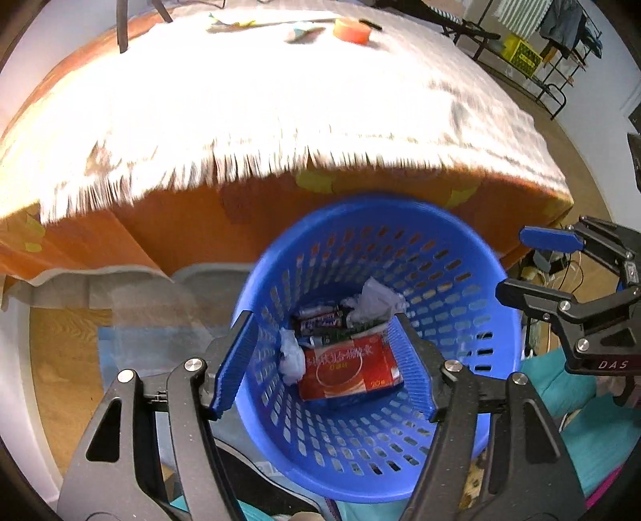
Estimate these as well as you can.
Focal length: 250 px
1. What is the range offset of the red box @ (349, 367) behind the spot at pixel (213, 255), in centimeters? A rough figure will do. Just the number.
7
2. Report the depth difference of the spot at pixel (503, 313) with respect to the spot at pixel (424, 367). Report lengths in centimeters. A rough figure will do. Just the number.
11
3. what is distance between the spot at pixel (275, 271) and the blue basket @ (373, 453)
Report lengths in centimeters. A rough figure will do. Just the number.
20
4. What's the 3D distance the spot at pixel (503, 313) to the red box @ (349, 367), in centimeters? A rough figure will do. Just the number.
21
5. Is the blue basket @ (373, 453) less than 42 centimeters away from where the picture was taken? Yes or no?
yes
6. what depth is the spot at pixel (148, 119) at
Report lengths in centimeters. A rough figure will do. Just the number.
12
